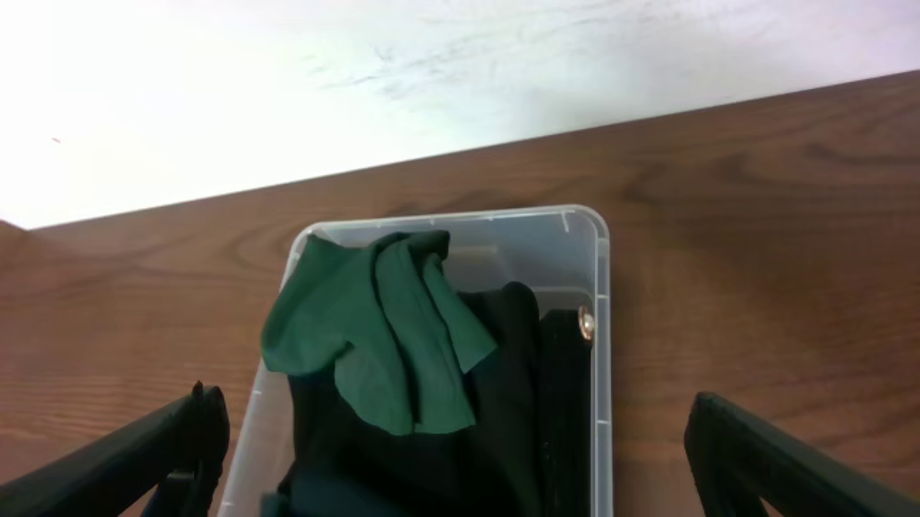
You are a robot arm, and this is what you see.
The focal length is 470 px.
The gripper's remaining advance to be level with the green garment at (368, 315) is 0.211m.
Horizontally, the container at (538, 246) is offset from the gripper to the right.
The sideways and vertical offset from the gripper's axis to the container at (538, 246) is 0.067m to the right and 0.085m down.
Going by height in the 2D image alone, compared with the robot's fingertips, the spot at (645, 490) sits lower.
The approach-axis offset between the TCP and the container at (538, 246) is 0.291m.
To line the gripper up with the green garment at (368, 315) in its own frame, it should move 0.063m to the left and 0.104m down.
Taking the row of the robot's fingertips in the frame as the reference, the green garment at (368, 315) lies above it.
